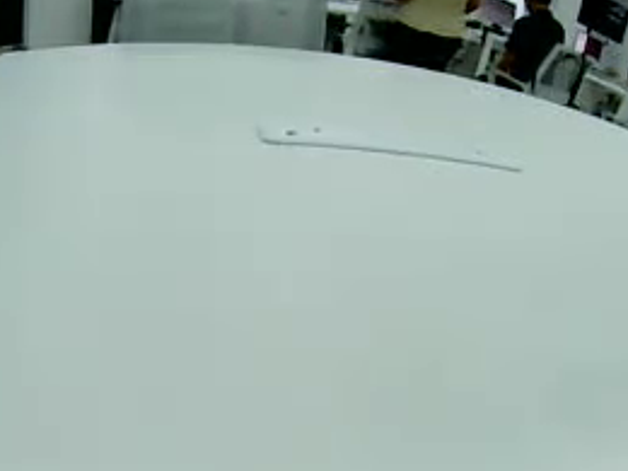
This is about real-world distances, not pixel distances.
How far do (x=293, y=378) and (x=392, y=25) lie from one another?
129.95 inches

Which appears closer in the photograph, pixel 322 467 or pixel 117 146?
pixel 322 467

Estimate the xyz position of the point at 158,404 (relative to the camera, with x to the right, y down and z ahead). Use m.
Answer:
(-0.066, 0.068, 0.197)

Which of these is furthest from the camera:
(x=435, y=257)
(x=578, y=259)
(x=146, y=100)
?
(x=146, y=100)

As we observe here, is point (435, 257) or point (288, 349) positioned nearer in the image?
point (288, 349)

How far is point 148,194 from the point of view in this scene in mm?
359

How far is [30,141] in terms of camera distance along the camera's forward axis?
433mm

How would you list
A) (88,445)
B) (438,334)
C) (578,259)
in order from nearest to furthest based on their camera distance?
(88,445) < (438,334) < (578,259)

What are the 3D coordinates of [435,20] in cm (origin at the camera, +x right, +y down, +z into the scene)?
(70.3, -133.9, 288.3)

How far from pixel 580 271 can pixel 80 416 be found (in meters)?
0.368

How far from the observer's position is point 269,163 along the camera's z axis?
44.2cm

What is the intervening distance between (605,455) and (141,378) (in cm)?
22.4

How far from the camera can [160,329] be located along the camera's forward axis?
0.780 feet

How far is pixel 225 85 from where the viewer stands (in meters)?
0.668

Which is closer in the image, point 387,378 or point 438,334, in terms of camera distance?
point 387,378

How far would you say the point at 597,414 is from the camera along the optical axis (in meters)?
0.232

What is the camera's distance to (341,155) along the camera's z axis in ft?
1.603

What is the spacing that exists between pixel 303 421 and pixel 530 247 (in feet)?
0.892

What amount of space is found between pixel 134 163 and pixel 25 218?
11.5cm

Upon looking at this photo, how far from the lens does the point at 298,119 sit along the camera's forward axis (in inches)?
22.56

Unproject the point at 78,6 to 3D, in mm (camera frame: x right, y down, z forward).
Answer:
(-2480, -2559, 4703)

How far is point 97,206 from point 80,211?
1.3cm

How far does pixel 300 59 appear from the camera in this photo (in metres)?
0.937
